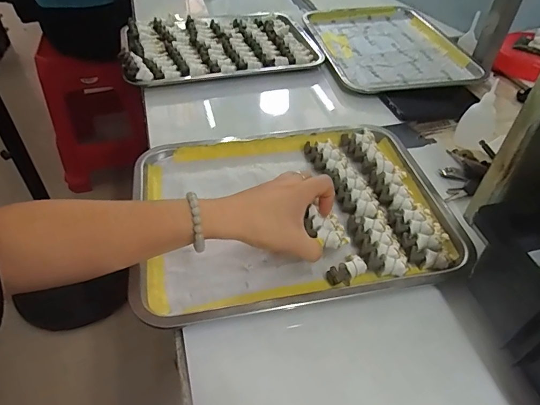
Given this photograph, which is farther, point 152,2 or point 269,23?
point 152,2

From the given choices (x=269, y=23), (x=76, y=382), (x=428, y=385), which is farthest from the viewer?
(x=76, y=382)

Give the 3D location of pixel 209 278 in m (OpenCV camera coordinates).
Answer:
(-0.061, 0.076, 0.398)

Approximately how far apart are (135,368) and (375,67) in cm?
104.5

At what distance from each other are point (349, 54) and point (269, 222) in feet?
1.777

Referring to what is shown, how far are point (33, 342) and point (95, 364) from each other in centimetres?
18.6

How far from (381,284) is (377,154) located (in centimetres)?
19.8

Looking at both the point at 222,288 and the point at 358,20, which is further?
the point at 358,20

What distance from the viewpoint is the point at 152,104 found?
2.190 ft

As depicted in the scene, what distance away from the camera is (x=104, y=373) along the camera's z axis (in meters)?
1.150

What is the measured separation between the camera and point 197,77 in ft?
2.166

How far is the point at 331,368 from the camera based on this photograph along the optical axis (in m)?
0.344

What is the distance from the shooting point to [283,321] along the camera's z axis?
0.362 meters

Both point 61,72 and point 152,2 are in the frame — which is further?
point 61,72

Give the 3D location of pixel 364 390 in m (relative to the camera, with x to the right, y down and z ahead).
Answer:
(0.080, 0.159, 0.334)

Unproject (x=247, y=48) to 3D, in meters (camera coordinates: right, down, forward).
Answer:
(-0.041, -0.287, 0.736)

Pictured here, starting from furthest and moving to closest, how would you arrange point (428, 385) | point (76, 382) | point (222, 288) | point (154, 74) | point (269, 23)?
point (76, 382)
point (269, 23)
point (154, 74)
point (222, 288)
point (428, 385)

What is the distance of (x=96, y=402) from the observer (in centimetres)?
110.0

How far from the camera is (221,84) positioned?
0.685m

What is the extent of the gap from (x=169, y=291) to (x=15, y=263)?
0.132 m

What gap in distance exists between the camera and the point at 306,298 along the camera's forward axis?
36.9 centimetres

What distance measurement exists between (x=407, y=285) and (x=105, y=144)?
57.34 inches

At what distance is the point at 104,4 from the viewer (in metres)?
1.258
